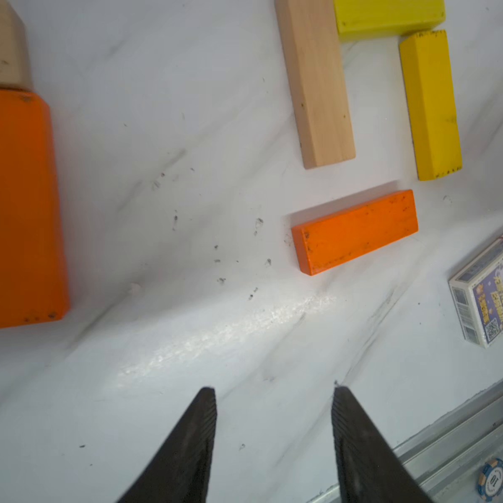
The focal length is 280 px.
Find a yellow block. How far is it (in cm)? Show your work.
Location: (423, 51)
Edges: (408, 108), (454, 102)
Size in the image = √((454 - 408)² + (108 - 102)²) = 46 px
True size ≈ 3.3 cm
Distance from the camera = focal length · true size / size in the image = 280 · 3.3 / 46 = 20.1 cm
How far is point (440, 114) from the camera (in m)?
0.197
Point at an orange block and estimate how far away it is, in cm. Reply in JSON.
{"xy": [1, 121], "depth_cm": 11.1}
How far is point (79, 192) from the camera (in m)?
0.134
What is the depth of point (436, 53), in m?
0.190
